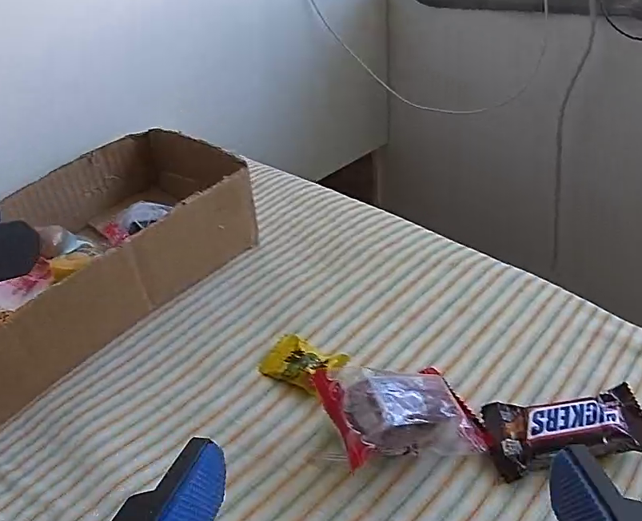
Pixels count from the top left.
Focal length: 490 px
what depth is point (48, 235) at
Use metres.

0.313 metres.

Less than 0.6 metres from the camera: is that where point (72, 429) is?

Yep.

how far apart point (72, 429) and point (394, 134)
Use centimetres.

66.0 centimetres.

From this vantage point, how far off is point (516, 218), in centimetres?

66.4 centimetres.

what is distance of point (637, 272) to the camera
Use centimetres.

55.2 centimetres.

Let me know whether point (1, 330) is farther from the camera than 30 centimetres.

Nope.

